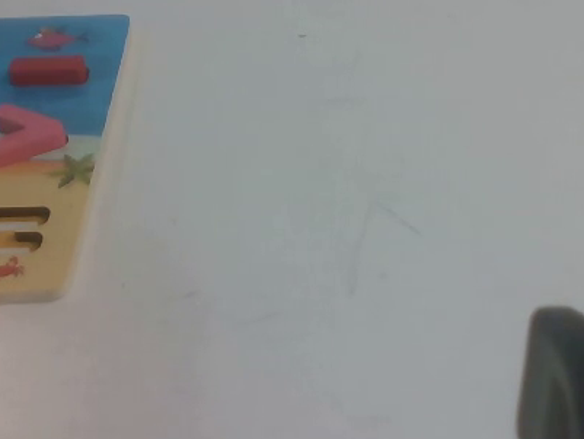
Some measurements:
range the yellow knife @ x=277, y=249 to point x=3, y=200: No yellow knife in view
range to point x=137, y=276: 11.8 in
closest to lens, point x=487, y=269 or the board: Point x=487, y=269
